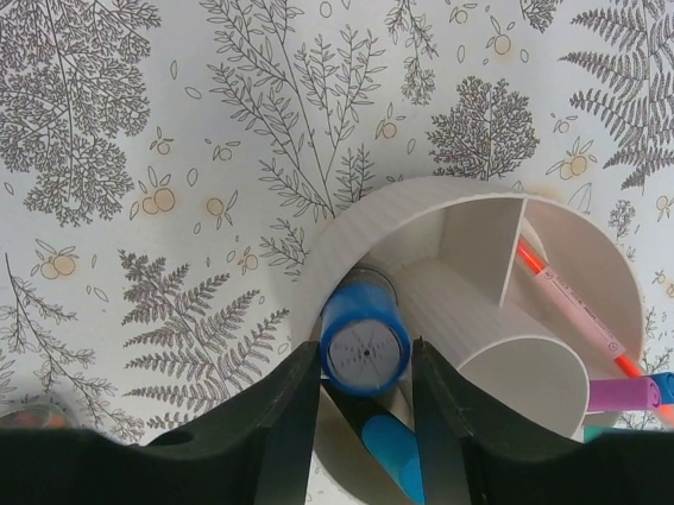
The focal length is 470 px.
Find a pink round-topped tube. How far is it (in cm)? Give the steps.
Pixel: (624, 395)
Edge pixels: (622, 379), (624, 410)
Size in pixels = sqrt((624 - 622)^2 + (410 - 379)^2) = 31 px
Actual size: about 1.2 cm
Distance = focal length * actual size / size in pixels = 470 * 1.2 / 31 = 18.2 cm
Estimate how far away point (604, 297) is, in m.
0.204
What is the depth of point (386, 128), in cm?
24.0
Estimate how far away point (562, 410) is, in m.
0.179
